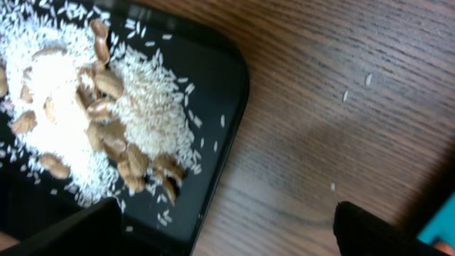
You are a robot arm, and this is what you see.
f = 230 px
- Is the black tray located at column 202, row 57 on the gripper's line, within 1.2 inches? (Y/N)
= N.
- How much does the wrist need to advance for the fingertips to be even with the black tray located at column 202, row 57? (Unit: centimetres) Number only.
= 7.4
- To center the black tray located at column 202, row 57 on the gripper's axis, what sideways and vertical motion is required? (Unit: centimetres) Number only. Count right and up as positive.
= -1.5, 5.0
